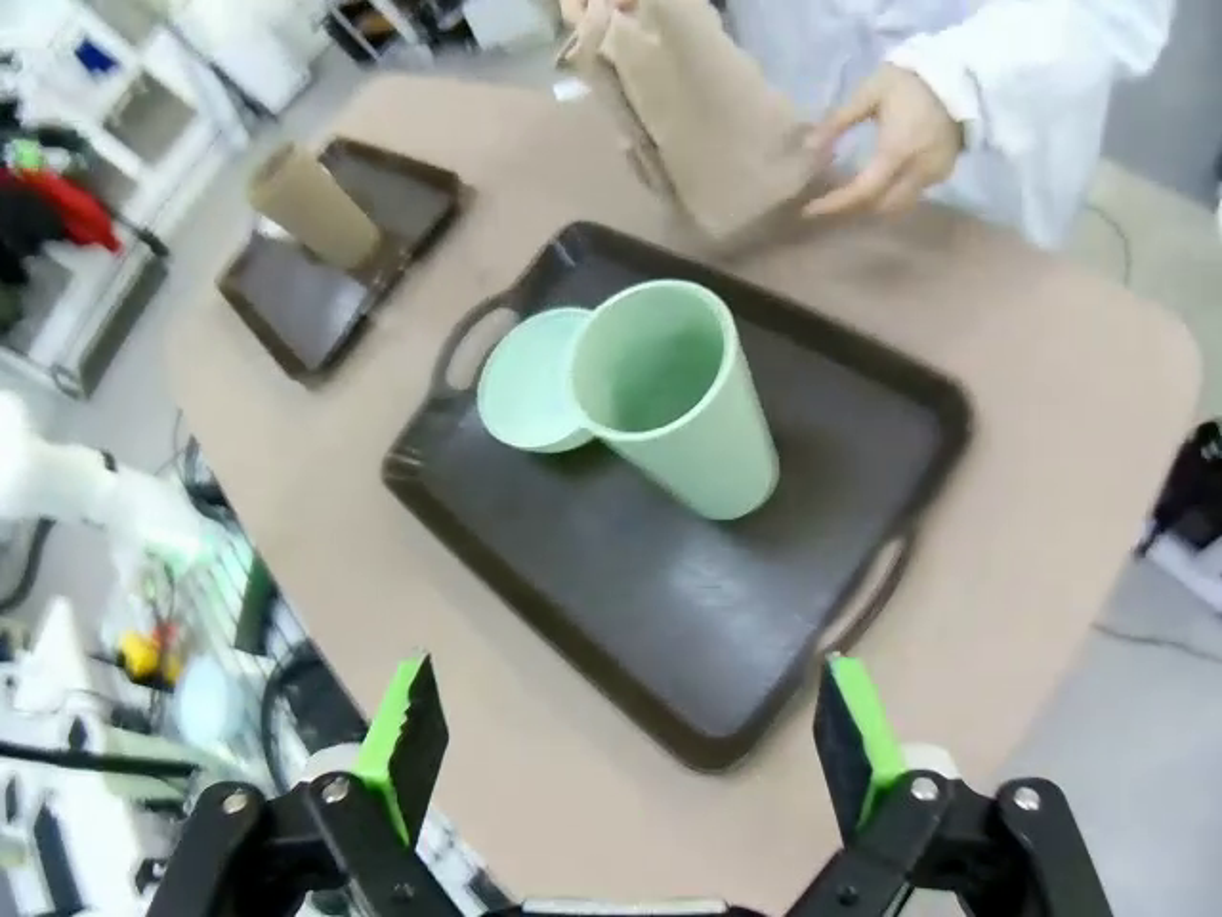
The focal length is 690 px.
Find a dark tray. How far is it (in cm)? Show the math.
Location: (690, 616)
Edges: (536, 628), (785, 301)
Size in the image = √((785 - 536)² + (628 - 301)²) = 411 px
Physical size ≈ 28.8 cm
Depth = focal length · physical size / size in the image = 690 · 28.8 / 411 = 48.4 cm
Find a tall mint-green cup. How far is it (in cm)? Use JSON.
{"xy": [659, 373], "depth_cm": 39.2}
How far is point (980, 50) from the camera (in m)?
0.351
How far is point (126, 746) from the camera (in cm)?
62.8
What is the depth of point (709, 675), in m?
0.421
